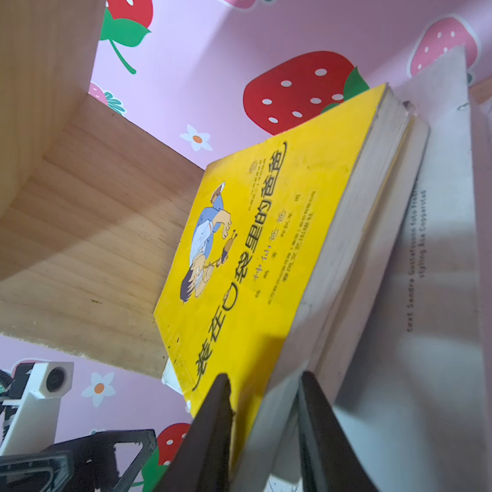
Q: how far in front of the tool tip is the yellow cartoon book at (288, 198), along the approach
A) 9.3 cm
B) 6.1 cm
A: B) 6.1 cm
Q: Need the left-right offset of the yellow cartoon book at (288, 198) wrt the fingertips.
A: 1.2 cm to the right.
